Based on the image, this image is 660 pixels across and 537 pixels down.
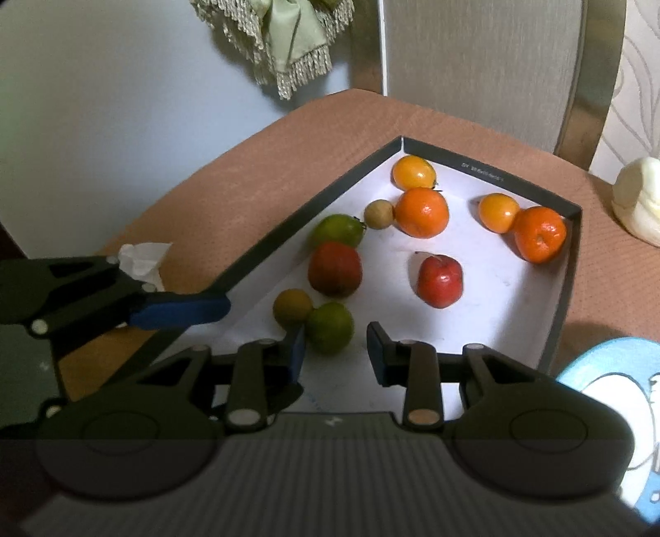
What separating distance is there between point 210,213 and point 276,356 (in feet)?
0.721

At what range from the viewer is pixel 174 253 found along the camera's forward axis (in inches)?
9.58

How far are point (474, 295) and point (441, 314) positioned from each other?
2.8 cm

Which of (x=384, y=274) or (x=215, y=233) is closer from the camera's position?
(x=384, y=274)

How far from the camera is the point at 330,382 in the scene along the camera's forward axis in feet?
0.527

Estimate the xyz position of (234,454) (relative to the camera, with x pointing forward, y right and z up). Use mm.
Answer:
(44, -17, -35)

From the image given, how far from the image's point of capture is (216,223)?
26.3 centimetres

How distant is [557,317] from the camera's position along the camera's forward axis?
0.443 feet

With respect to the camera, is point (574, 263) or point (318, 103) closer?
point (574, 263)

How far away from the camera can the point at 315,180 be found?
29.1 cm

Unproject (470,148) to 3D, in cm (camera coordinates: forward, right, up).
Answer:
(31.1, 15.5, 12.0)

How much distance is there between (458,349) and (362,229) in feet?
0.340

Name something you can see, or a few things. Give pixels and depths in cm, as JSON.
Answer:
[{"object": "crumpled tissue", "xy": [142, 257], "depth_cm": 22.0}, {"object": "brownish fruit", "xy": [291, 305], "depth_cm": 17.0}, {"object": "red apple", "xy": [439, 281], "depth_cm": 16.9}, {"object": "green fruit", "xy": [330, 328], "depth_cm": 14.6}, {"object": "black-walled tray", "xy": [288, 231], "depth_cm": 19.9}]

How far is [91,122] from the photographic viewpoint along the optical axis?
11.84 inches

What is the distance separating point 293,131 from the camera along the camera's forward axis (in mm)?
369

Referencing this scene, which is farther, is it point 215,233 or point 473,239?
point 215,233

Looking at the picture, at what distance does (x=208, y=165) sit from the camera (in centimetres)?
33.9

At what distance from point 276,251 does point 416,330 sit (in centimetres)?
10.1
